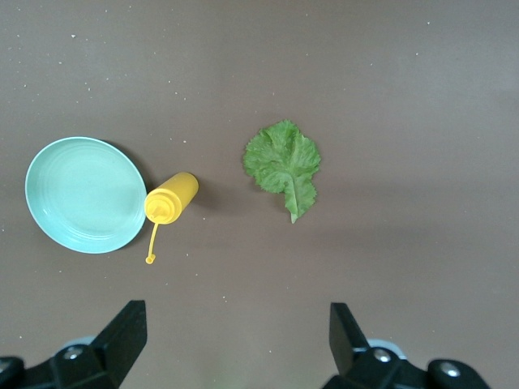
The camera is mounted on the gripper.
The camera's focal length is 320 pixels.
Is the green lettuce leaf placed to the left of the hand? Yes or no?

No

robot gripper, reach the yellow squeeze bottle: which vertical image direction?

up

If we drive the gripper forward 6 inches, do the fingertips go past the point where they'd be even with the yellow squeeze bottle? Yes or no?

No

The green lettuce leaf stays put; if you carried the yellow squeeze bottle there, would you move it right or left across the image?

right

